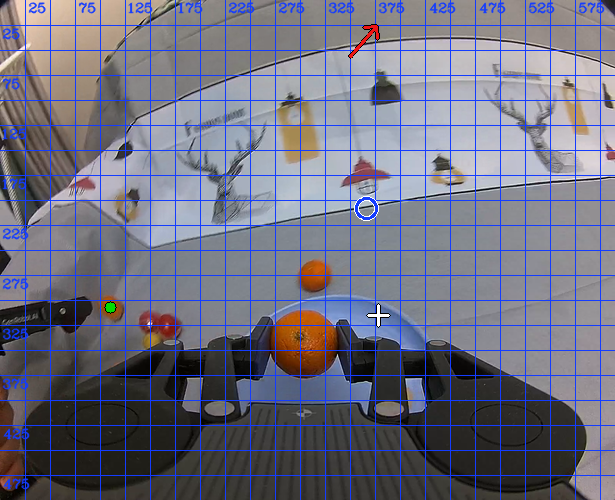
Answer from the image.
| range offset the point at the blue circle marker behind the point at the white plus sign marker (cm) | 15 |
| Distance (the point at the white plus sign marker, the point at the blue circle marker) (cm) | 20 |
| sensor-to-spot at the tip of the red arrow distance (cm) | 38 |
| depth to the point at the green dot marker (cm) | 37 |
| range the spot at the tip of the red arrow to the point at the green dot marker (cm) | 65 |
